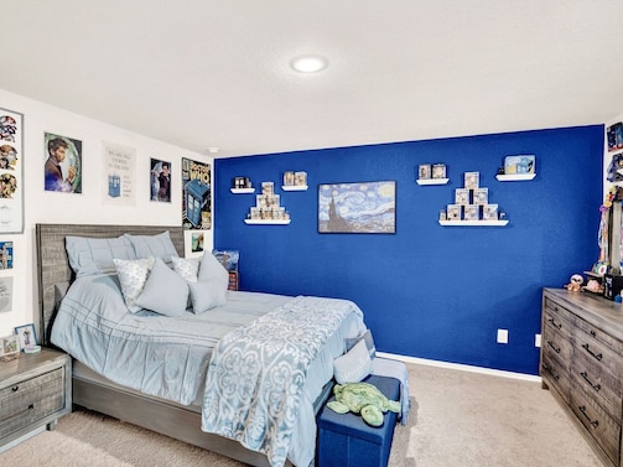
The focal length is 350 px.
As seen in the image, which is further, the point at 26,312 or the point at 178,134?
the point at 178,134

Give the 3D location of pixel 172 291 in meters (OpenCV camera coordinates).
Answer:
(-1.08, 0.45, 2.61)

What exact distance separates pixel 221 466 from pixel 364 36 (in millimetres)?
2537

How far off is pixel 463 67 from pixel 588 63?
679mm

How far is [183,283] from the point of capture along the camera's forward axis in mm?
2744

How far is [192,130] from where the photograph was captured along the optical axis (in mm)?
3366

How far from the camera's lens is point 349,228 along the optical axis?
412 cm

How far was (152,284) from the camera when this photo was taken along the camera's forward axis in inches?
101

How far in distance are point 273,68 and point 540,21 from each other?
1315mm

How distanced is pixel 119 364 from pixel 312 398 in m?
1.32

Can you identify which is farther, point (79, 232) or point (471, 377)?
point (471, 377)

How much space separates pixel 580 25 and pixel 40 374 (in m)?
3.64

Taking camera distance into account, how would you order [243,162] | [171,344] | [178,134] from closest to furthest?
[171,344]
[178,134]
[243,162]

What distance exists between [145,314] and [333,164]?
265cm

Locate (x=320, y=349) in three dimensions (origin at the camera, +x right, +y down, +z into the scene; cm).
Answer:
(4, 71, 215)

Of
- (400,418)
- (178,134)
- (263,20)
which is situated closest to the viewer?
(263,20)

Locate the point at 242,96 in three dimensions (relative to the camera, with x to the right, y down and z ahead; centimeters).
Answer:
(-51, -99, 250)

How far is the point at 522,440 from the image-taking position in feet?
8.33

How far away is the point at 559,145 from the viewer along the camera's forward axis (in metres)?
3.48

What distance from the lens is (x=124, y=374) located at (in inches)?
87.1

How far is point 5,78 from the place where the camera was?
2138mm

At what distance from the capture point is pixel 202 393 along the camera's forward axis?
2021 millimetres

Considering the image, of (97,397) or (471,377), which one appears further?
(471,377)
